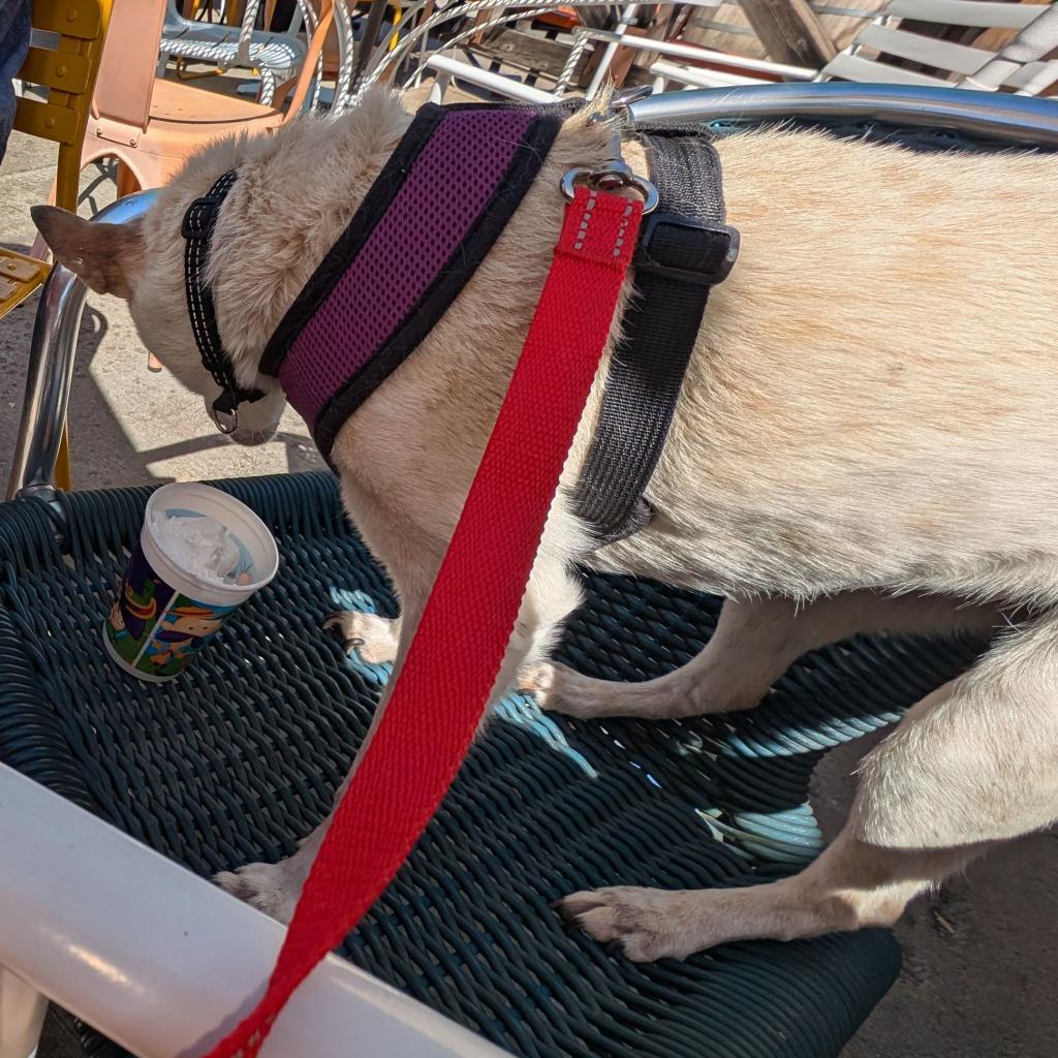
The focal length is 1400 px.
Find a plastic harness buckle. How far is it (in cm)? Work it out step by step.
Position in the image: (686, 249)
Endpoints: (640, 241), (738, 256)
Size in pixels = √((738 - 640)² + (256 - 241)²) = 99 px
Physical size ≈ 3.9 cm
Depth = focal length × physical size / size in pixels = 1400 × 3.9 / 99 = 55.2 cm
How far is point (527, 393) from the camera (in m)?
0.460
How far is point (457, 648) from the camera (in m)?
0.431
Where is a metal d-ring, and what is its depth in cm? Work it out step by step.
Position in the image: (611, 182)
Endpoints: (563, 176), (657, 189)
Size in pixels = √((657 - 563)² + (189 - 176)²) = 95 px
Physical size ≈ 3.6 cm
Depth = focal length × physical size / size in pixels = 1400 × 3.6 / 95 = 53.1 cm
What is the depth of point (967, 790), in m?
0.618
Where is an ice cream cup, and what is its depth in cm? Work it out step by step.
Position in the image: (181, 584)
Endpoints: (128, 671), (236, 499)
Size in pixels = √((236 - 128)² + (671 - 499)²) = 203 px
Physical size ≈ 9.2 cm
Depth = focal length × physical size / size in pixels = 1400 × 9.2 / 203 = 63.4 cm
